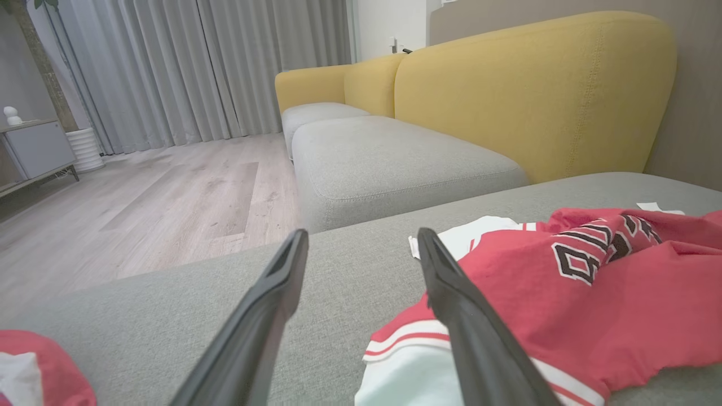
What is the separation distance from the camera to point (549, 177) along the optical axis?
27.17 inches

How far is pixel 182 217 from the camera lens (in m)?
1.33

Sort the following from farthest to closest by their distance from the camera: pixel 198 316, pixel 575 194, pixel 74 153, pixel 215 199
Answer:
pixel 74 153 > pixel 215 199 > pixel 575 194 > pixel 198 316

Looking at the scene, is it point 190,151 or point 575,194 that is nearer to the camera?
point 575,194

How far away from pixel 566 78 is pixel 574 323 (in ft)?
2.15

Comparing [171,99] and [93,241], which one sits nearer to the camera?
[93,241]

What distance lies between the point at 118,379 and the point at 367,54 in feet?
9.87

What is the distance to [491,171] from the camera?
0.66 metres

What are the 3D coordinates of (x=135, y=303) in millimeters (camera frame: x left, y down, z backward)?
(239, 94, -284)

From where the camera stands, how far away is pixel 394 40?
6.763ft

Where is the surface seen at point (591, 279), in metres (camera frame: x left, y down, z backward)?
(-0.162, 0.046, -0.189)

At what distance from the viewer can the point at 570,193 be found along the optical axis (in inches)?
17.07

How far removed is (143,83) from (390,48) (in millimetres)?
2588

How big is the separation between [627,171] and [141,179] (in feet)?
8.76

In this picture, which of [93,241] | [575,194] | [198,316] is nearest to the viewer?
[198,316]

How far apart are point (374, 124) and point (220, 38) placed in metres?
2.69

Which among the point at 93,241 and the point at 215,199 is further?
the point at 215,199

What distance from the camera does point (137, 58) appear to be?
2.69 m

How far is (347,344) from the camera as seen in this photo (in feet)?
0.68

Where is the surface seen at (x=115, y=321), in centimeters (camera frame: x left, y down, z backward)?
(23.9, 10.4, -25.9)

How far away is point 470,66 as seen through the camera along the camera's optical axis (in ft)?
2.96

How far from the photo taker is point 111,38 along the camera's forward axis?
2.57m

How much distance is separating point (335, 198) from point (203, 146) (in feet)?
9.44
